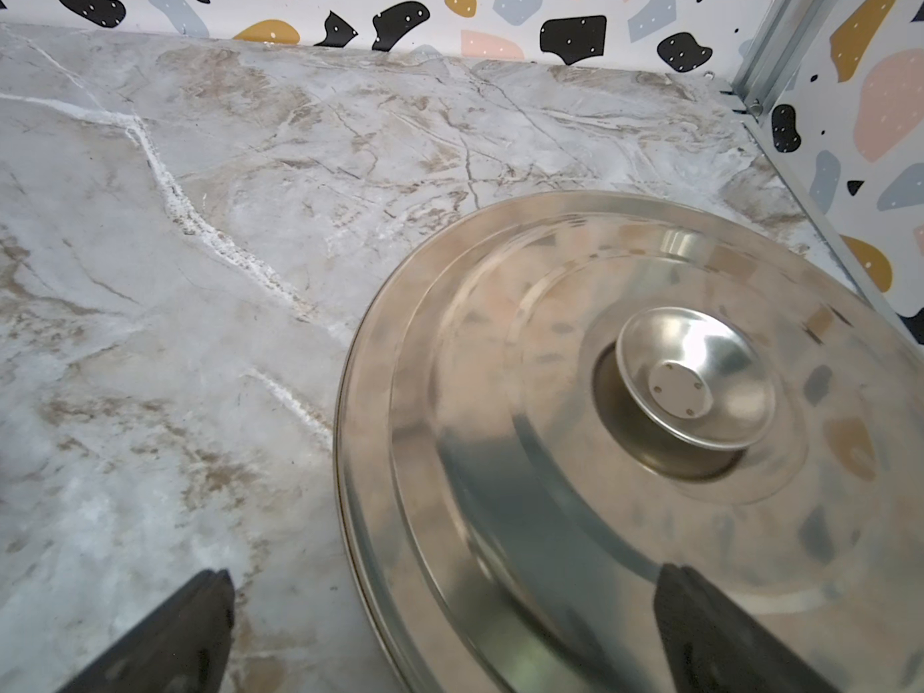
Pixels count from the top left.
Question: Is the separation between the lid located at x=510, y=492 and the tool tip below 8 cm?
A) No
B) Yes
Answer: B) Yes

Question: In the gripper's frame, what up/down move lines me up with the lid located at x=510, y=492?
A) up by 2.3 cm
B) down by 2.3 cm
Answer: B) down by 2.3 cm

